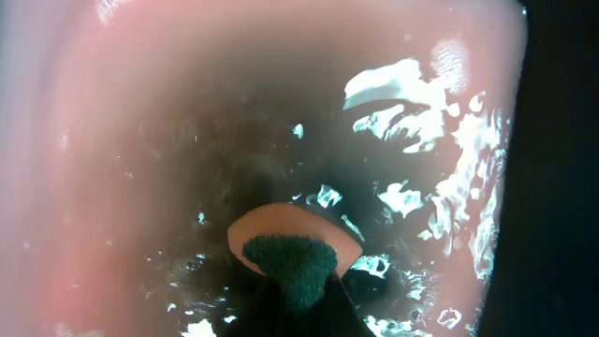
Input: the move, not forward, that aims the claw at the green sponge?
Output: 0.0 cm to the left, 1.6 cm up
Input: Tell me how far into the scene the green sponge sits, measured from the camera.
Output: approximately 8.0 cm
